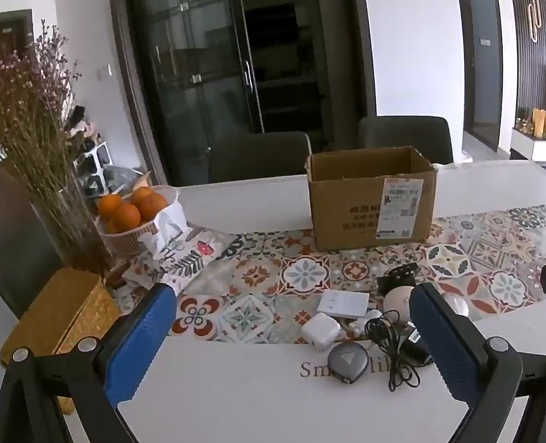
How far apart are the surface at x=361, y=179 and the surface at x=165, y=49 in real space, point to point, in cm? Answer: 172 cm.
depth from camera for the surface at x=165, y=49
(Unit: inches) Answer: 59 in.
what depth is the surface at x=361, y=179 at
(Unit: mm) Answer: 458 mm.
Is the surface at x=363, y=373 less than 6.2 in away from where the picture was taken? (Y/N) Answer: N.
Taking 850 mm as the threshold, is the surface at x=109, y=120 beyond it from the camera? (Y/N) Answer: Y.
